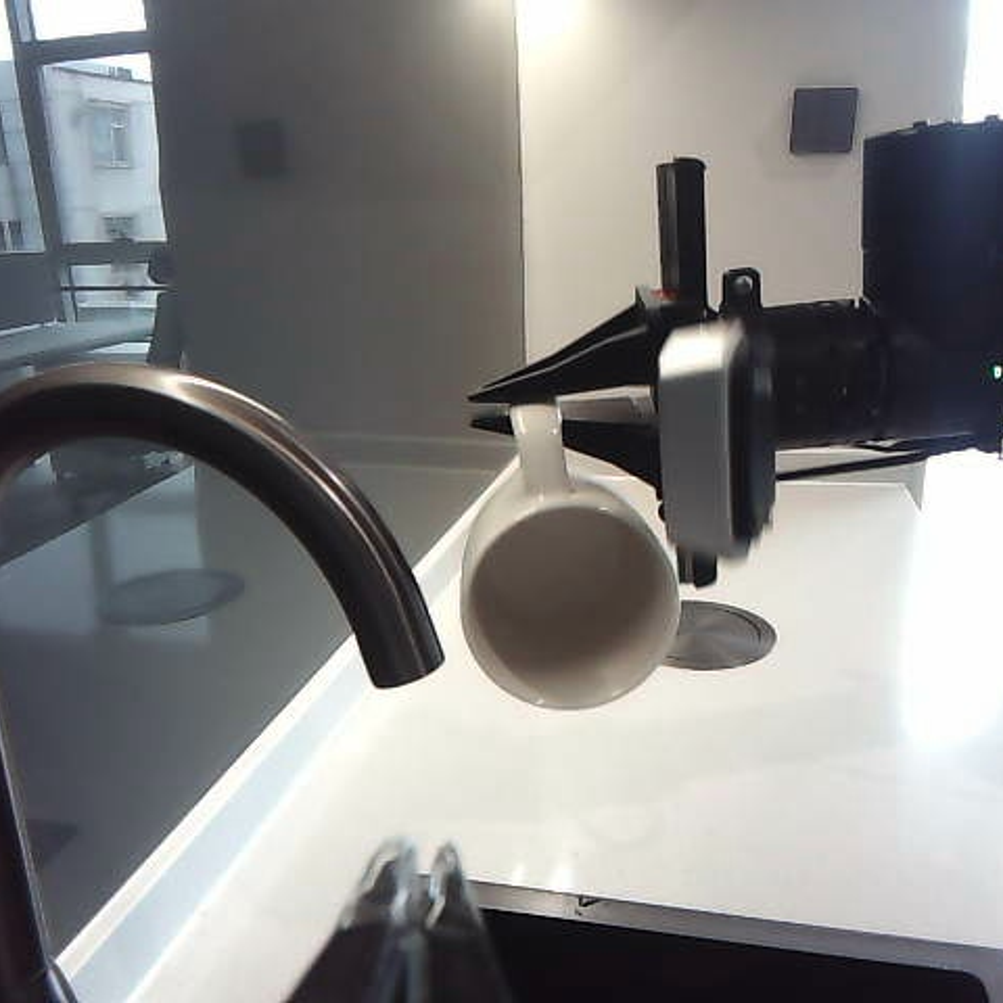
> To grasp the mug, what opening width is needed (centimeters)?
8.7cm
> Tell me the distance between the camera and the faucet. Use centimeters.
28.8cm
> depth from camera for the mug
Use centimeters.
40.6cm
